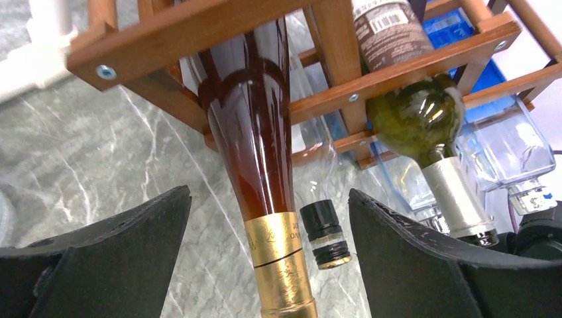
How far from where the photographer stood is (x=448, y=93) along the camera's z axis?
0.23 metres

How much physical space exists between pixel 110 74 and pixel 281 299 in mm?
133

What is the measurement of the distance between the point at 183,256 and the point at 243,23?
0.20 meters

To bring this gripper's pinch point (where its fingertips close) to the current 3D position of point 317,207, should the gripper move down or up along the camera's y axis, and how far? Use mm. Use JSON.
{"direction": "down", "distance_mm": 21}

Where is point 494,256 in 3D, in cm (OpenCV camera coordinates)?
(5.2, 2.3, 6.9)

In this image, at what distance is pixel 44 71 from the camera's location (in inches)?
9.57

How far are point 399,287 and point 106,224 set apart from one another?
94 millimetres

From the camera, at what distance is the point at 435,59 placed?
194 mm

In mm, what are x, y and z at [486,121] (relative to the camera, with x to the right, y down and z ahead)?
(234, -44, 321)

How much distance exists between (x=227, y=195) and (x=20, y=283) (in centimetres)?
24.4

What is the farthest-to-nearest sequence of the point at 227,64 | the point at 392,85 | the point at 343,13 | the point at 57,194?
the point at 57,194 > the point at 392,85 > the point at 227,64 > the point at 343,13

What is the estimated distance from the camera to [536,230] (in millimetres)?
335

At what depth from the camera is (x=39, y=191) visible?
8.80 inches

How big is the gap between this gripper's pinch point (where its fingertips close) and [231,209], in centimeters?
15.3

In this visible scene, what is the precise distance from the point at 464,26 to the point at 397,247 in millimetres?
378

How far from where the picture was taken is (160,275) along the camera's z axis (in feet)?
0.37

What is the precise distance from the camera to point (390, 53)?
0.23m

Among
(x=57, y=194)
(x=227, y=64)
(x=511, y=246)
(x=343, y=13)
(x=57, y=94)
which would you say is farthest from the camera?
(x=511, y=246)

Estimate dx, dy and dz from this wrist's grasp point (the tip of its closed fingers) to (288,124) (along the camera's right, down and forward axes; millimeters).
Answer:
(11, -40, 28)

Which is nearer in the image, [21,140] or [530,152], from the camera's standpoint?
[21,140]

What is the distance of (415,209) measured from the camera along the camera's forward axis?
1.015ft

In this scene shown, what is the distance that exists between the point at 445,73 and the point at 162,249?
242 millimetres

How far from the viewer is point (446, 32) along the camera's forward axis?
350mm

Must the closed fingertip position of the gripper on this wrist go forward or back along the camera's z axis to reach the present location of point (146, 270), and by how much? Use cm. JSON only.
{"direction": "back", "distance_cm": 4.8}

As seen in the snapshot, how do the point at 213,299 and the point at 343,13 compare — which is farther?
the point at 213,299

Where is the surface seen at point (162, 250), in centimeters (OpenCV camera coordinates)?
(-4.8, 3.6, 11.5)

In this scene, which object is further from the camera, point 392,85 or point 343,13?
point 392,85
